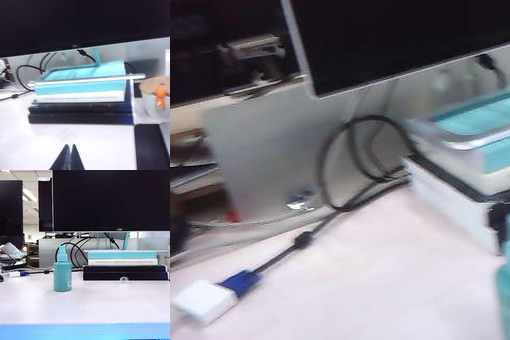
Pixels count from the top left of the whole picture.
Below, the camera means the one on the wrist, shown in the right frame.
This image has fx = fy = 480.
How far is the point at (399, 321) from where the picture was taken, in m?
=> The camera is 0.408 m from the point at (399, 321).
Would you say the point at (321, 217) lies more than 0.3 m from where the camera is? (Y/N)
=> Y.
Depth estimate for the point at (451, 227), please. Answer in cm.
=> The point at (451, 227) sits about 53.5 cm away.
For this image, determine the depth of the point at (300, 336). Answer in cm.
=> Somewhere near 42.7 cm.
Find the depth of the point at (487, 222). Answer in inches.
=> The camera is 18.1 in from the point at (487, 222).
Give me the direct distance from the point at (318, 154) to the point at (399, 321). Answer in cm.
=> Around 30.4 cm, point to point.
